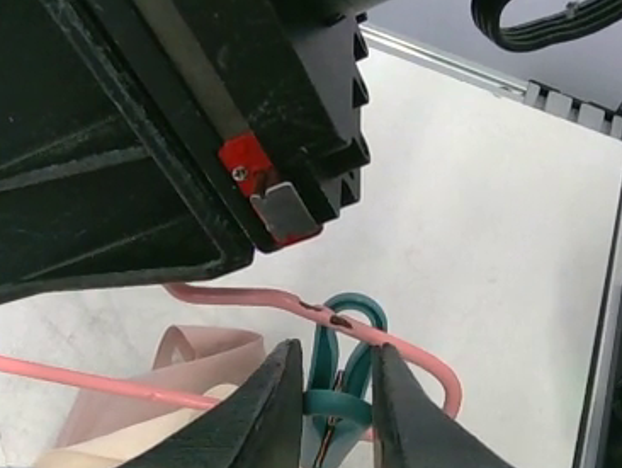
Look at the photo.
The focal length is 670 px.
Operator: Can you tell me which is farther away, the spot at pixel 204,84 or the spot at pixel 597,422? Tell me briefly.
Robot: The spot at pixel 597,422.
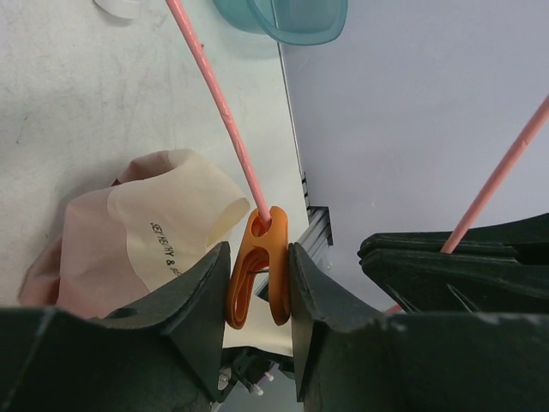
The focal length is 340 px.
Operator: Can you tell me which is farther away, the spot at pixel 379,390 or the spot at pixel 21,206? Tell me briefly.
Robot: The spot at pixel 21,206.
